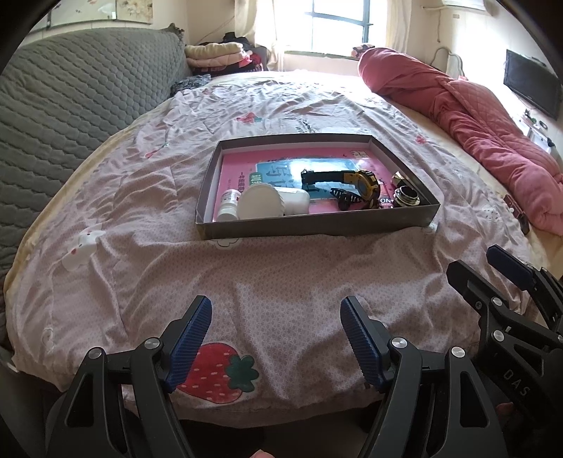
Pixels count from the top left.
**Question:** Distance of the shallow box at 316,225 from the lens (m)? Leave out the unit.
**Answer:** 0.225

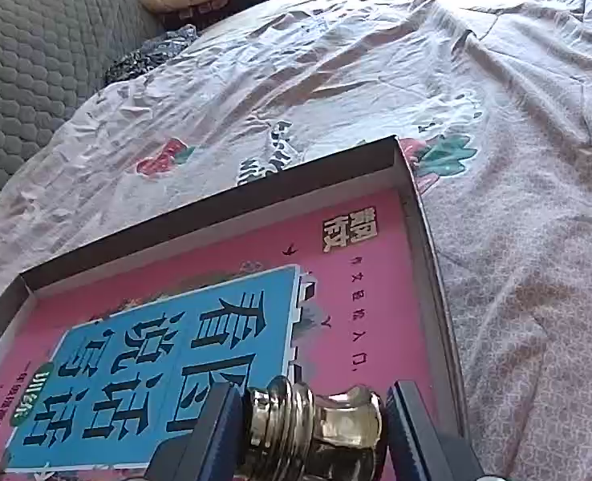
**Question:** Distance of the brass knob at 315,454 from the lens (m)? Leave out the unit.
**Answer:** 0.103

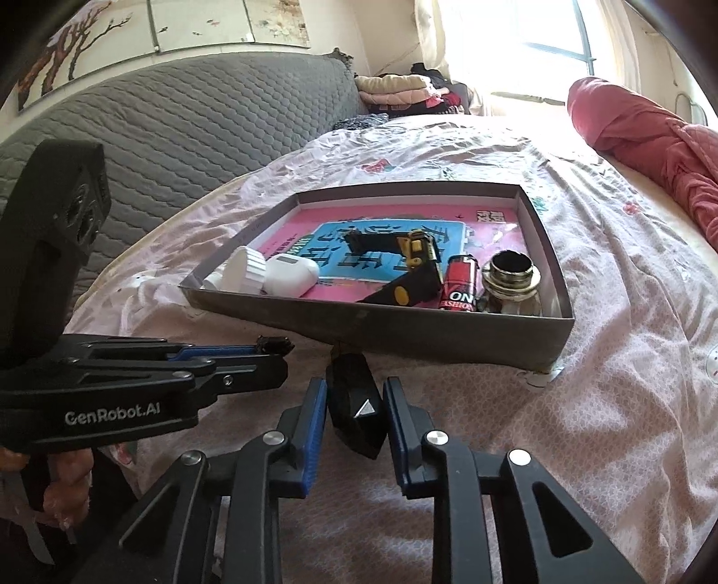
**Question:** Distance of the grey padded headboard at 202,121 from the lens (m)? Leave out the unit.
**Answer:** 0.615

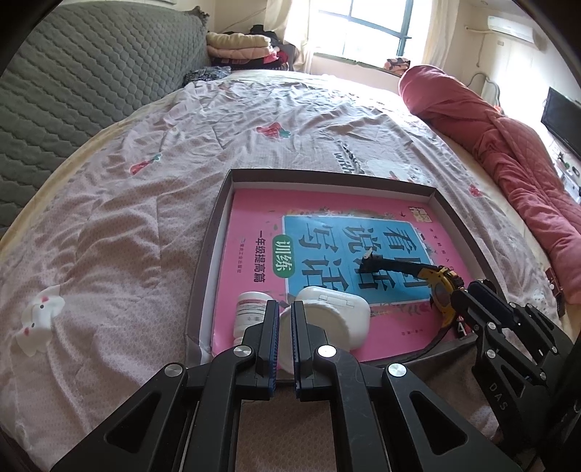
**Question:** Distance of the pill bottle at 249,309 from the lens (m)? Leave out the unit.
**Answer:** 0.143

